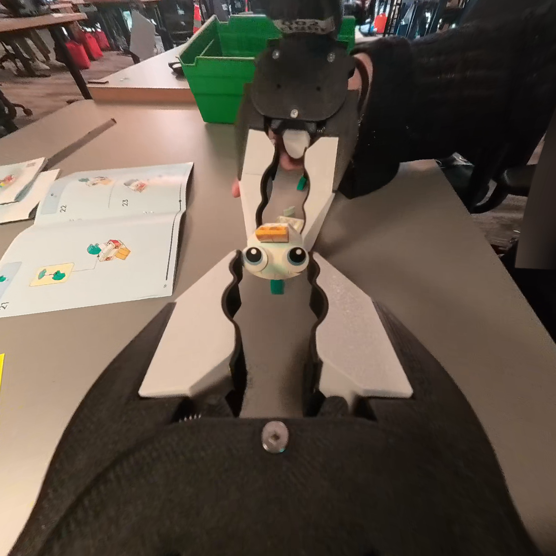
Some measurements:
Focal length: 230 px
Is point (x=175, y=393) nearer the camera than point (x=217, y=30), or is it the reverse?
Point (x=175, y=393)

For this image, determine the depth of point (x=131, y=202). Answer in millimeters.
~284 mm

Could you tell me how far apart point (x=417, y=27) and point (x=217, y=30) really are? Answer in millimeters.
~5255 mm

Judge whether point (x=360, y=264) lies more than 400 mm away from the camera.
No

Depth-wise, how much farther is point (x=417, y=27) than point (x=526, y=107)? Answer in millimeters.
~3433 mm

